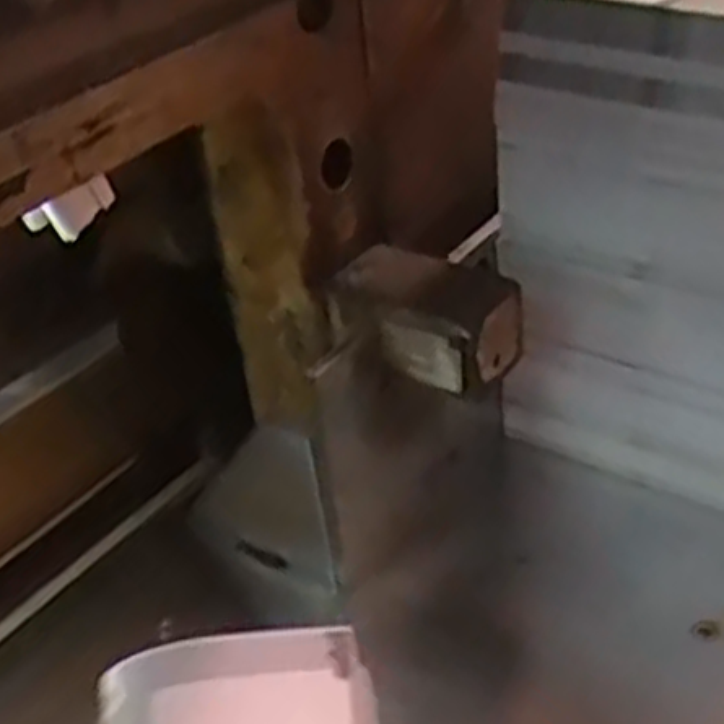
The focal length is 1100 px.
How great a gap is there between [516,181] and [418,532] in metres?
0.266

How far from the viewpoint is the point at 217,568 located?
794mm

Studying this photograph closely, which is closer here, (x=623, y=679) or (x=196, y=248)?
(x=196, y=248)

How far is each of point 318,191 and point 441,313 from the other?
103 mm

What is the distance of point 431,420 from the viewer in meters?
0.750

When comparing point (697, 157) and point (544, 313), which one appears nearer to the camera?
point (697, 157)

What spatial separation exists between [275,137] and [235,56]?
5.1 cm

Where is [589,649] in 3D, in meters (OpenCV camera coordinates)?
(0.188, 0.238, 0.887)

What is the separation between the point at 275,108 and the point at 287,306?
12.8 centimetres

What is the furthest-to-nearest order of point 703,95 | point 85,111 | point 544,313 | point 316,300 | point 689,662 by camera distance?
1. point 689,662
2. point 544,313
3. point 316,300
4. point 703,95
5. point 85,111

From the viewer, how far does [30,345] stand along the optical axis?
2.227ft

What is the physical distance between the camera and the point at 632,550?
0.822m

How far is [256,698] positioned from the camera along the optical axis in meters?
0.393

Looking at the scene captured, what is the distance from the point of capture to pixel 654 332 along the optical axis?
0.716 m

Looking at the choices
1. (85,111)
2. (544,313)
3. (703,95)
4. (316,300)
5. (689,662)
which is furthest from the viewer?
(689,662)

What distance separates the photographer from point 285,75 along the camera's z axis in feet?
2.045

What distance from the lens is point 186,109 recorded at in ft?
1.887

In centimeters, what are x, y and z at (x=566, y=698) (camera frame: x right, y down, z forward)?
(17.5, 28.8, 91.6)

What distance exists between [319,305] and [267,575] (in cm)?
20.5

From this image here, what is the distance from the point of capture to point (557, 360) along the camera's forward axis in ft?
2.557

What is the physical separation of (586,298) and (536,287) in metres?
0.040

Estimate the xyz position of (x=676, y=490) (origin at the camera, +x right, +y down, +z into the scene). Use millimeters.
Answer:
(223, 91, 765)

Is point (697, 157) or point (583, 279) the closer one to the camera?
point (697, 157)
